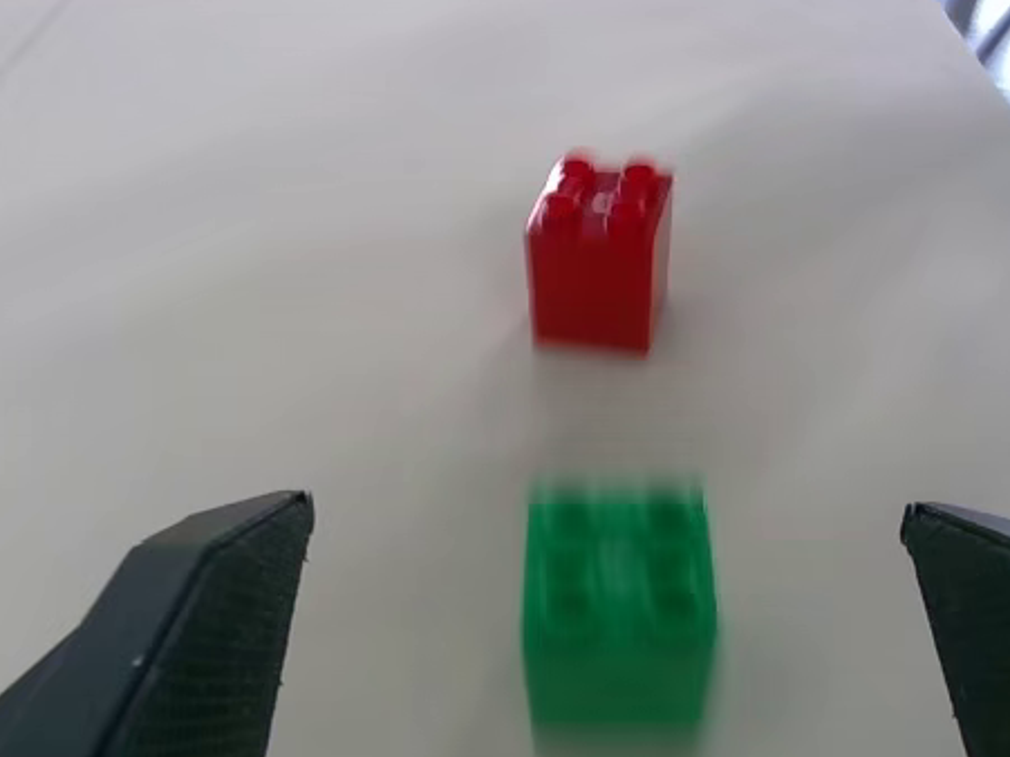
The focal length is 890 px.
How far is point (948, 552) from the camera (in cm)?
9.3
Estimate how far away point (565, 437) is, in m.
0.22
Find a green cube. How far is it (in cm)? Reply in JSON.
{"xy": [619, 601], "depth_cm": 14.8}
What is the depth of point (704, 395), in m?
0.22
